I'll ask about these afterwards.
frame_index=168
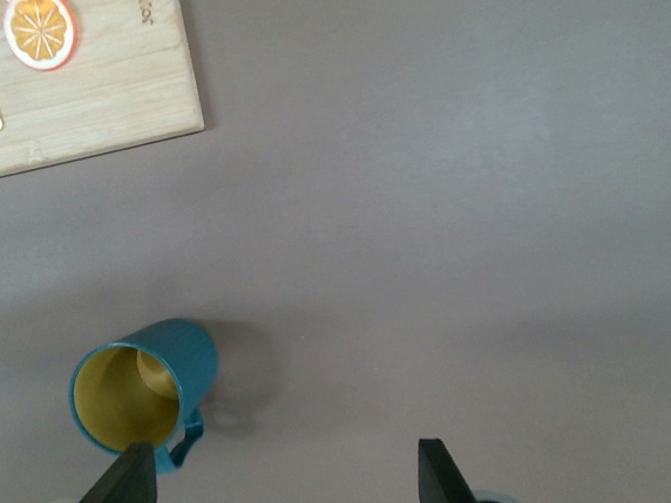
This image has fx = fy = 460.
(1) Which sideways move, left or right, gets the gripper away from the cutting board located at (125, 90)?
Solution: right
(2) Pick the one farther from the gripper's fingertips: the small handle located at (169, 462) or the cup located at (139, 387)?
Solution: cup
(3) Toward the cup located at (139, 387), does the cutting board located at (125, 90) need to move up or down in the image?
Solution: down
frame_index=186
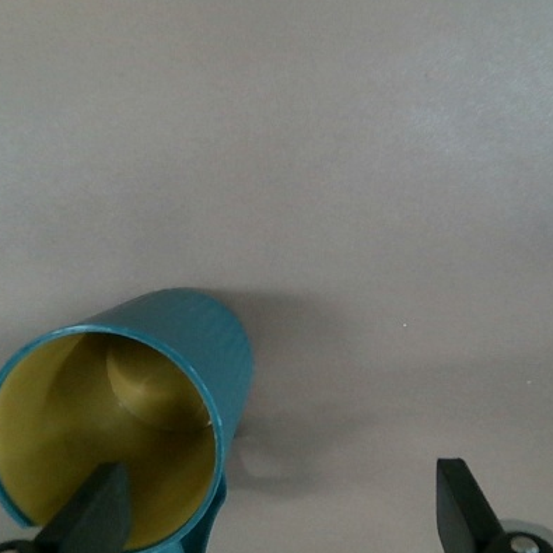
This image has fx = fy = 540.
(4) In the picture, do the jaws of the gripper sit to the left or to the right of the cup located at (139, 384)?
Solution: right
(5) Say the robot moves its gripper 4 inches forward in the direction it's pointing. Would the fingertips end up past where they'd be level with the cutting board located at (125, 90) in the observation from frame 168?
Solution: No
